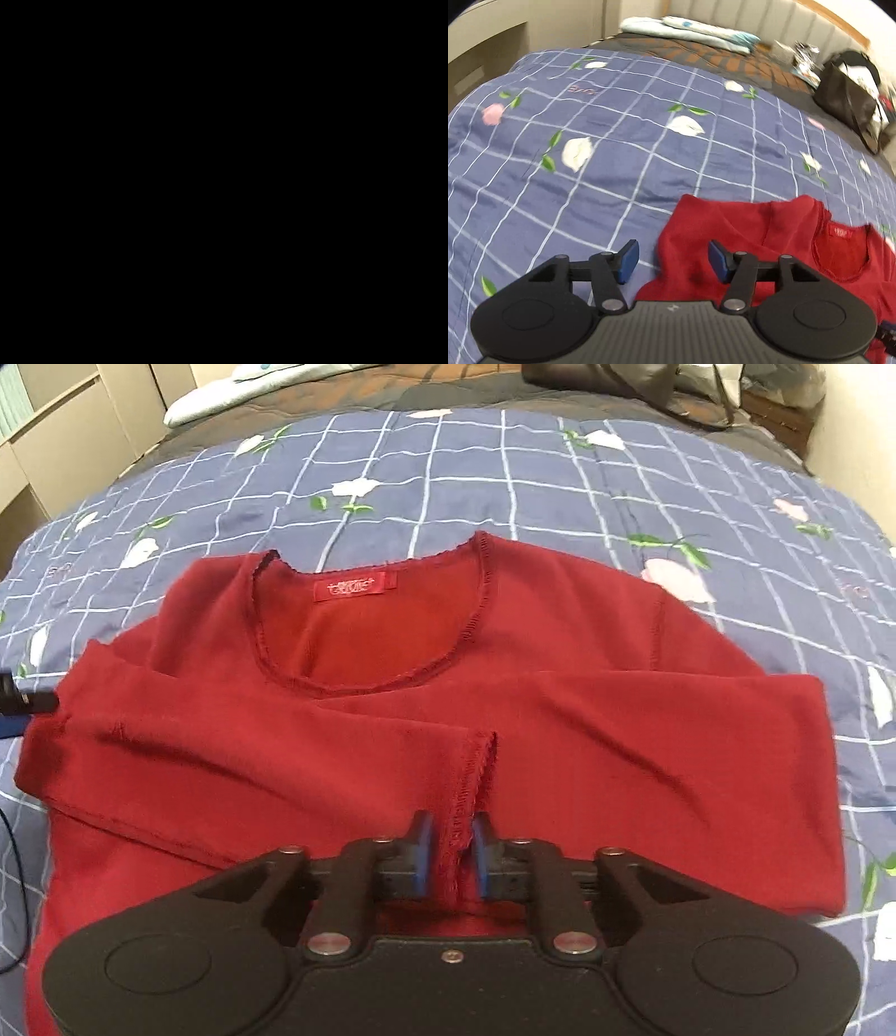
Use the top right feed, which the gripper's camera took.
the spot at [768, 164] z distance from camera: 12 inches
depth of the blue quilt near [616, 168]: 10 inches
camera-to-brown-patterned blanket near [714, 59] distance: 27 inches
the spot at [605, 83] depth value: 14 inches
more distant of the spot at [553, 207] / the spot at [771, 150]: the spot at [771, 150]
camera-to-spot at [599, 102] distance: 12 inches
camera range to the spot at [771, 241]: 8 inches
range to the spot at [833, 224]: 10 inches
